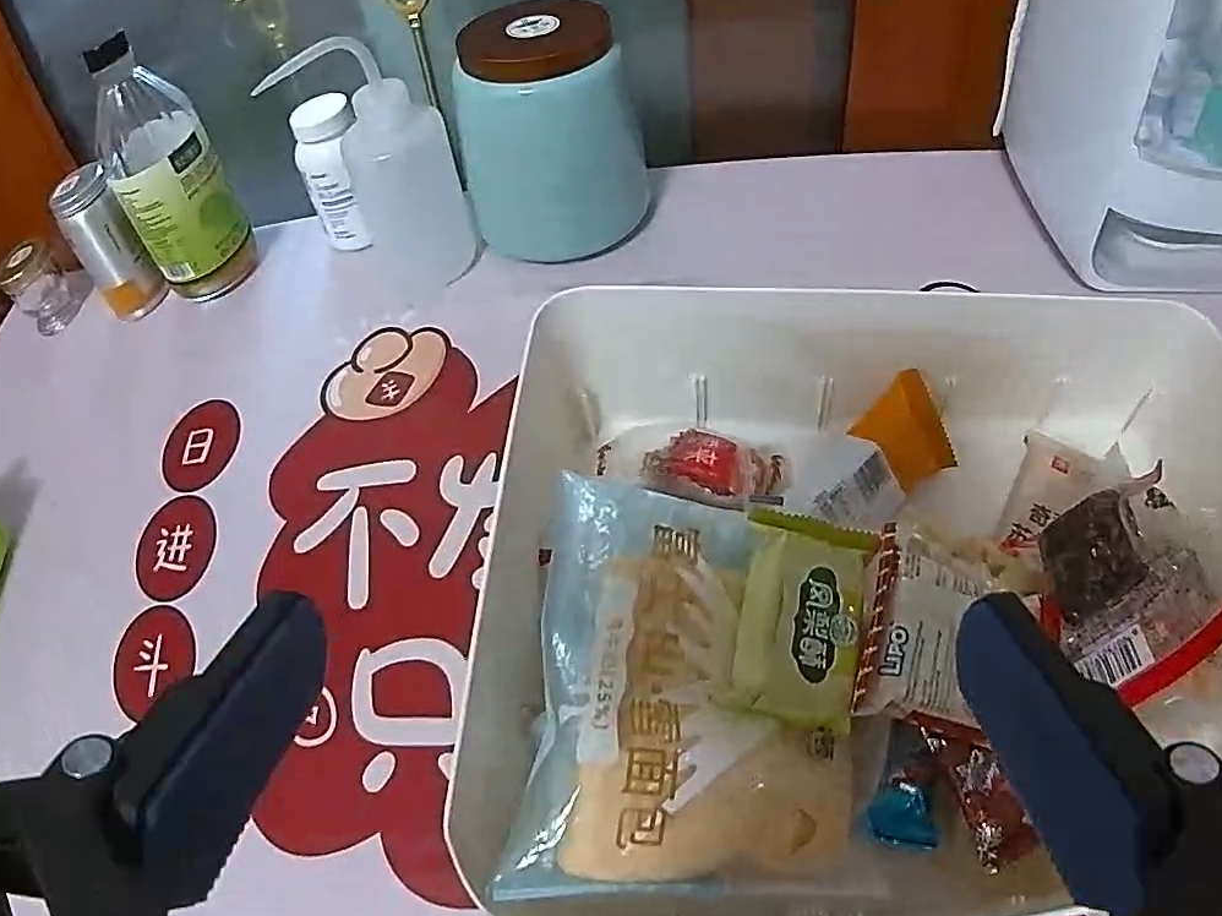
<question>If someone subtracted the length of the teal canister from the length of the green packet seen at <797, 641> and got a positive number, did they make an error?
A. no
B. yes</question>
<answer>B</answer>
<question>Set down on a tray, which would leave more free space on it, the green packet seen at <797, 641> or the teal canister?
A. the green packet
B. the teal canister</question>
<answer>A</answer>
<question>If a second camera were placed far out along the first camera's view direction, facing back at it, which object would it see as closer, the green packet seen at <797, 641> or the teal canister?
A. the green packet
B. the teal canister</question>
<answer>B</answer>
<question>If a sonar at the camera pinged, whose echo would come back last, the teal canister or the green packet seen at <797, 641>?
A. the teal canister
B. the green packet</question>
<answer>A</answer>
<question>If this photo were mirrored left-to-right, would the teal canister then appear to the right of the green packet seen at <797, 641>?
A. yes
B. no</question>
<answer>A</answer>
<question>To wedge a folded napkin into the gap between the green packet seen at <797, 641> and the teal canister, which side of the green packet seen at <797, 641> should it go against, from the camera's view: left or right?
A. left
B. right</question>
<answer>A</answer>
